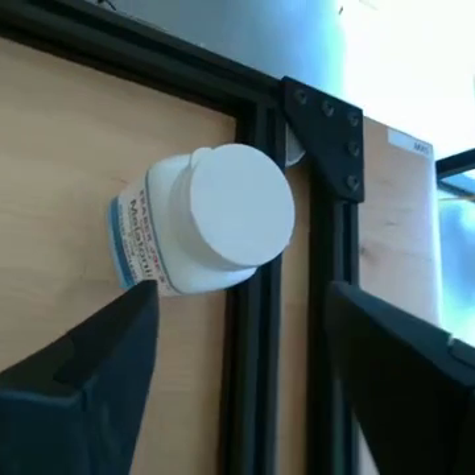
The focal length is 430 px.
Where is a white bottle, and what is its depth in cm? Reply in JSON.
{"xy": [202, 218], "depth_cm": 12.6}
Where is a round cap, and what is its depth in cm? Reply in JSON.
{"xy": [240, 191], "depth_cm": 13.4}
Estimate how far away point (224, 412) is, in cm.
20.8
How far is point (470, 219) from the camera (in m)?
1.882
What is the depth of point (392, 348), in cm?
7.6
